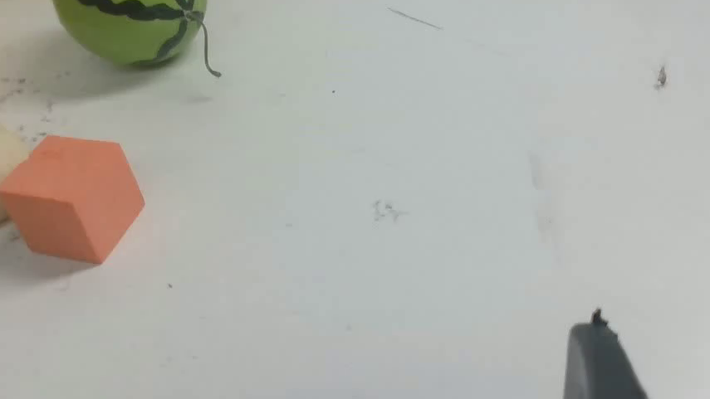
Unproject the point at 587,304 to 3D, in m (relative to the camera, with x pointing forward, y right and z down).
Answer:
(0.267, 0.083, 0.037)

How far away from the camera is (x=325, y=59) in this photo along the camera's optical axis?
1.320ft

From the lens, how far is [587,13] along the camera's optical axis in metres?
0.404

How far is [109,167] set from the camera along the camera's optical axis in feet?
1.007

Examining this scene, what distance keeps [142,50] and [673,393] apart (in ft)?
0.962

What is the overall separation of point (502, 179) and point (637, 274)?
70mm

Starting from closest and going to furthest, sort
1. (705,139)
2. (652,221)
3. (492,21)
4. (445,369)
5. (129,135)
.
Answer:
(445,369) → (652,221) → (705,139) → (129,135) → (492,21)

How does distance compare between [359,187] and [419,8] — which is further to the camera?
[419,8]

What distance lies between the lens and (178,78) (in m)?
0.406

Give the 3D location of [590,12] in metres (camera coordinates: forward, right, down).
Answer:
(0.404, 0.127, -0.101)

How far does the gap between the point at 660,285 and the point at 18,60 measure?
36.6 centimetres

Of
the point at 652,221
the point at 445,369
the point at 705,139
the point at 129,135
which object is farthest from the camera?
the point at 129,135

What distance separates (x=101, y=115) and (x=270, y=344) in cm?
18.0

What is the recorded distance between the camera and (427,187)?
1.050 feet

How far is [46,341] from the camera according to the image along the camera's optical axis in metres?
0.286

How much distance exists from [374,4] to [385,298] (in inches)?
8.60

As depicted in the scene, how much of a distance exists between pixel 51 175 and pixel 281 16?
7.35 inches

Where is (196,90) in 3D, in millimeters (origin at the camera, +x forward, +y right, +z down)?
(396, -83, -57)

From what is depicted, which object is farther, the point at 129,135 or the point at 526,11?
the point at 526,11

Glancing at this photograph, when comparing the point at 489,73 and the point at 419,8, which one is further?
the point at 419,8

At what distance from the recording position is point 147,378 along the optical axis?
0.878 ft

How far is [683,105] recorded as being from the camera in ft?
1.108

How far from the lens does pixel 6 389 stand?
27.2 centimetres
